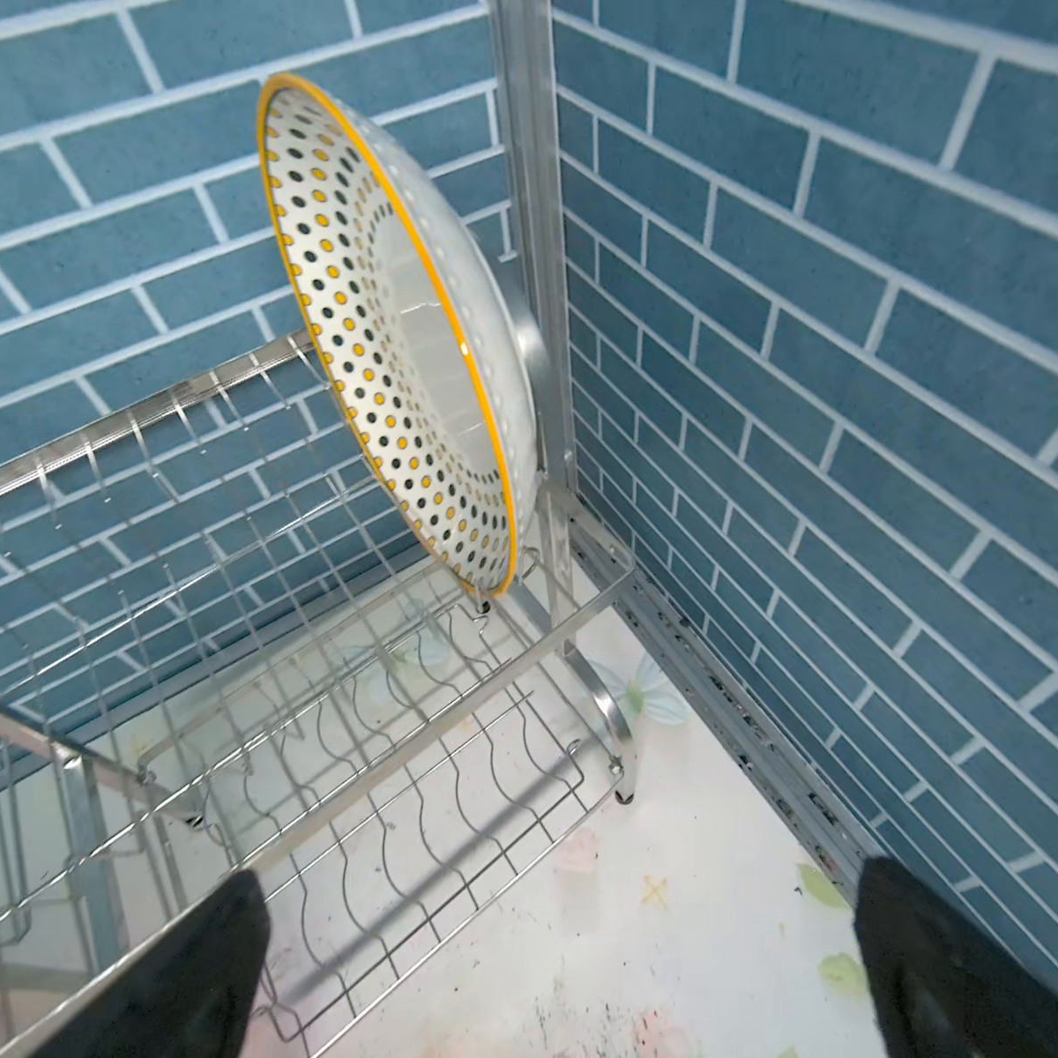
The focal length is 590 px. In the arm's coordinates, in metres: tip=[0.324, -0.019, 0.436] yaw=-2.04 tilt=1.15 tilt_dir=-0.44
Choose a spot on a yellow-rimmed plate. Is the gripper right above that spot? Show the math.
Yellow-rimmed plate: pixel (396, 288)
Going straight down, the gripper lands at: (598, 1026)
Error right in the image ~ -0.081 m
Error up in the image ~ 0.257 m
Image right, in the arm's axes = (cos(yaw), sin(yaw)) = (cos(-2.04), sin(-2.04)) = (-0.452, -0.892)
Image up, in the arm's axes = (-sin(yaw), cos(yaw)) = (0.892, -0.452)
Move = error right * image right + error up * image up = -0.081 * (-0.452, -0.892) + 0.257 * (0.892, -0.452) = (0.266, -0.044) m
Target = tip + move = (0.324, -0.019) + (0.266, -0.044) = (0.590, -0.063) m
Distance to move = sqrt(0.266**2 + (-0.044)**2) = 0.270 m
Lined up (within 0.02 m)? 0.270 >= 0.02, so no
